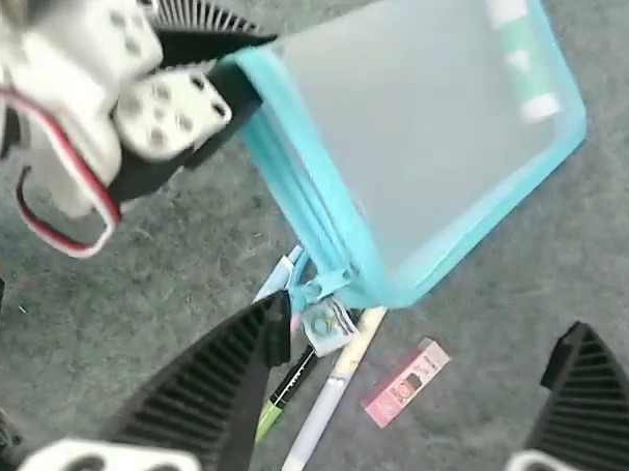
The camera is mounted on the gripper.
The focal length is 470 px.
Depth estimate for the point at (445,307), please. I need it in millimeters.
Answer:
That's 306 mm.
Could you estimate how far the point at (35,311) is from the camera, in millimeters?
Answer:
Its depth is about 274 mm.
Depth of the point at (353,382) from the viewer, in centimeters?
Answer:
About 29.8 cm from the camera.
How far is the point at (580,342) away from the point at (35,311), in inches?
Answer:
Looks like 10.9 in.
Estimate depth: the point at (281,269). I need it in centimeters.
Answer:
Close to 28.6 cm.
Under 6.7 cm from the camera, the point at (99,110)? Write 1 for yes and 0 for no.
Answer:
0
